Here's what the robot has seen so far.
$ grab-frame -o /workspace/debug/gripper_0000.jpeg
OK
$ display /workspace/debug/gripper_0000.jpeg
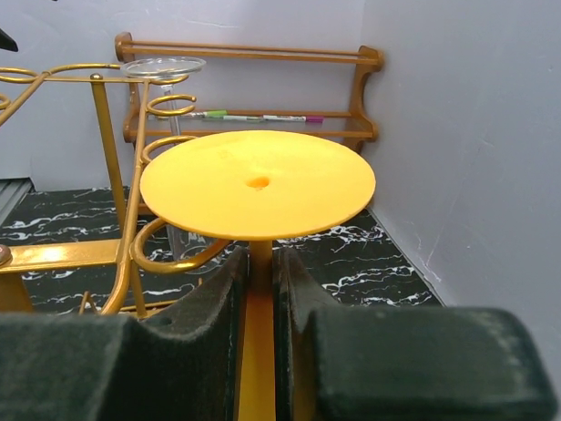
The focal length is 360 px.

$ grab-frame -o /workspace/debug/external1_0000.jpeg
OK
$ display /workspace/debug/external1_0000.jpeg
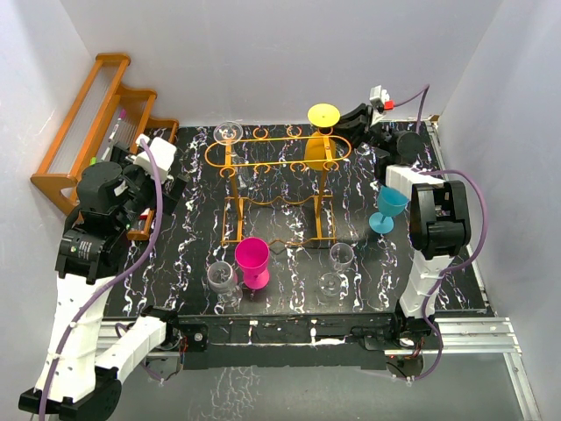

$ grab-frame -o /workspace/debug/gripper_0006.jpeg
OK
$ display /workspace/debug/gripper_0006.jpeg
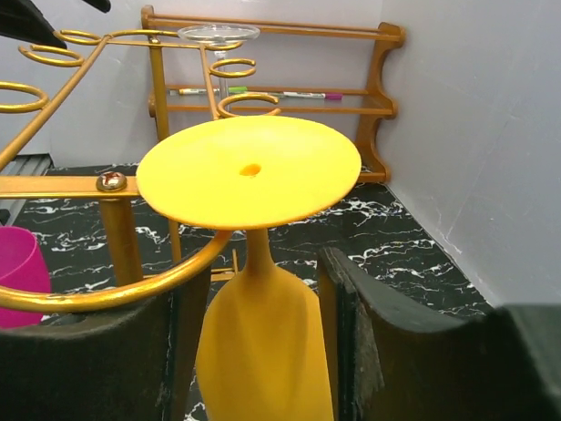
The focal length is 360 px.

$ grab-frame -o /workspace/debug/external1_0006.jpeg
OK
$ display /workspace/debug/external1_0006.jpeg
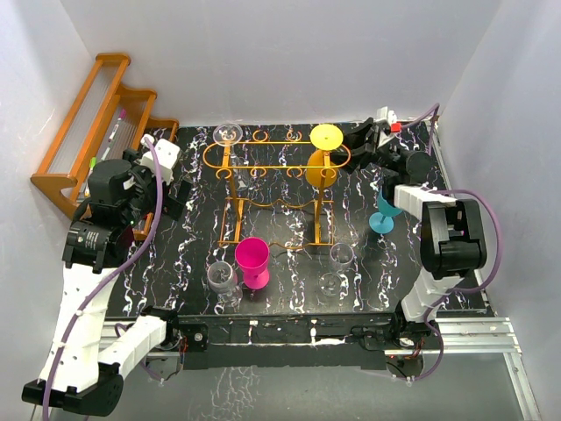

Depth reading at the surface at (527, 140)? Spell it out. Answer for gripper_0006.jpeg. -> forty-seven centimetres
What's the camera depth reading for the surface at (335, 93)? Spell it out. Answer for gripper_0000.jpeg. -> eighty-three centimetres
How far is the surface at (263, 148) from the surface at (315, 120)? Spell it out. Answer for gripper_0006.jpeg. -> seventy-three centimetres
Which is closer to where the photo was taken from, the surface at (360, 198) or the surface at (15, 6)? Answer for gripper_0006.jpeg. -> the surface at (15, 6)
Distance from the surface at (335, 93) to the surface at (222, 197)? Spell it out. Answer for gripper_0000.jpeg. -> seventy-eight centimetres
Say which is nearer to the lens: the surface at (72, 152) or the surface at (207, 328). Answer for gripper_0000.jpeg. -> the surface at (207, 328)
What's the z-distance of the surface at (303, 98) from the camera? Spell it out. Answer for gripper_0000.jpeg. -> eighty-two centimetres
